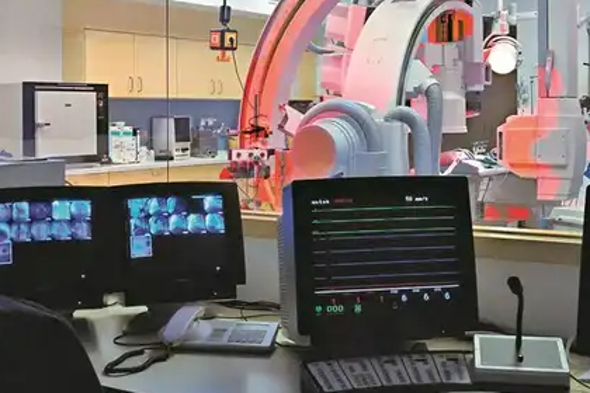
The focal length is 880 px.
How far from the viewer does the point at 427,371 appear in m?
1.89

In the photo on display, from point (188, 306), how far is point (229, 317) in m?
0.17

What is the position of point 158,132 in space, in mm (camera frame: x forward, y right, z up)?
(6701, -1049, 490)

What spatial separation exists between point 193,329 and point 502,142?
1727 millimetres

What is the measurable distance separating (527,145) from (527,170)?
0.35 ft

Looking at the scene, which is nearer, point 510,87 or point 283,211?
point 283,211

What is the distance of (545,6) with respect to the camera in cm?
372

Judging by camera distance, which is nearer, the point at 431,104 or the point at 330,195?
the point at 330,195

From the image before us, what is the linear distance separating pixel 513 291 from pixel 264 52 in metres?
2.13

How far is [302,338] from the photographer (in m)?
2.17

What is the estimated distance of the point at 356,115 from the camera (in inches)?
119

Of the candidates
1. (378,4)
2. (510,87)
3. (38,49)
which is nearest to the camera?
(378,4)

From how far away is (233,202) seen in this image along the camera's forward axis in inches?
96.1

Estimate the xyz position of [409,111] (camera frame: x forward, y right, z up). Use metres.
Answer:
(3.25, 0.42, 0.32)

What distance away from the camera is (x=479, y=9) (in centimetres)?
409

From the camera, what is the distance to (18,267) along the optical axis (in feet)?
7.96

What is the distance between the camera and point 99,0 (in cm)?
657

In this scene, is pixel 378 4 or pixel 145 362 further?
pixel 378 4

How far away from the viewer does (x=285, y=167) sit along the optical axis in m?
3.49

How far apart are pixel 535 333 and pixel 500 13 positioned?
2.84 metres

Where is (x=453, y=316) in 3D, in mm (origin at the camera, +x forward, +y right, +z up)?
(2126, 378, -286)

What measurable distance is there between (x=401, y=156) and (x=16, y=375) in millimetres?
1688

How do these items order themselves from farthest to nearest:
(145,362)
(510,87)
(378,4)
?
(510,87) → (378,4) → (145,362)
